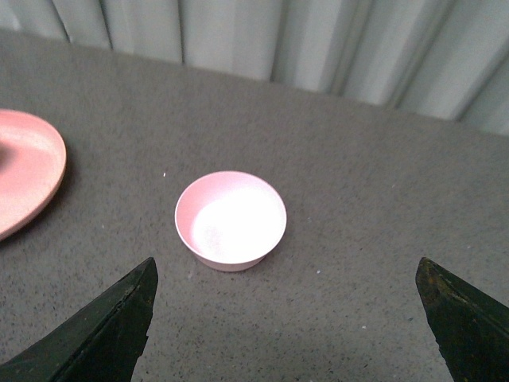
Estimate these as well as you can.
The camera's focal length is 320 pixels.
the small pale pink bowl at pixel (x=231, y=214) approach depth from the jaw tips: 252 mm
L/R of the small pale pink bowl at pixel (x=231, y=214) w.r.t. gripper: left
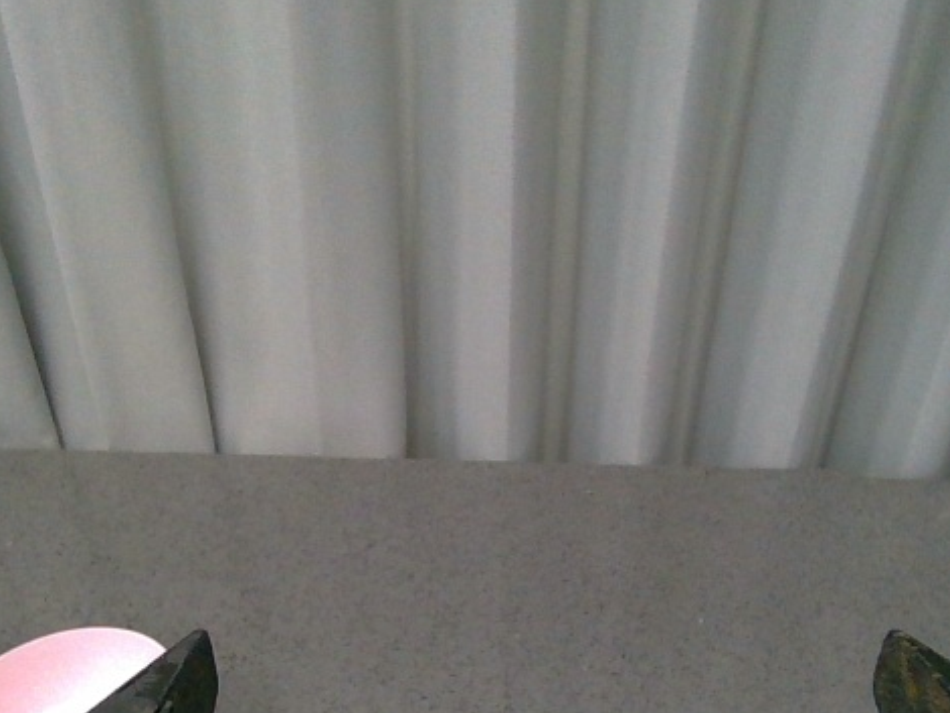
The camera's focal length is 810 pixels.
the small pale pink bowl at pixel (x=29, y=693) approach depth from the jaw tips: 246 mm
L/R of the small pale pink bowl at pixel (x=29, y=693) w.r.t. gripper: left
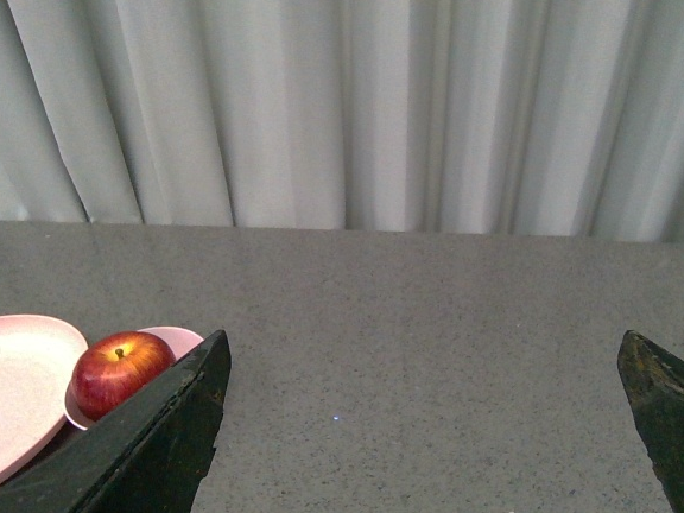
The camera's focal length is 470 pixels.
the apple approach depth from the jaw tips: 205 mm
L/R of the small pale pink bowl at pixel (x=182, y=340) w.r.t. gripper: left
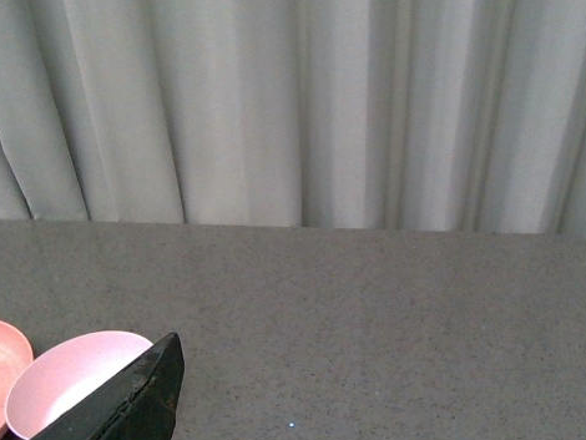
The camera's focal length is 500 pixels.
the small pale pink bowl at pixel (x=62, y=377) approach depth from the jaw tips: 242 mm
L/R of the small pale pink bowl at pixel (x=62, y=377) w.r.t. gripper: left
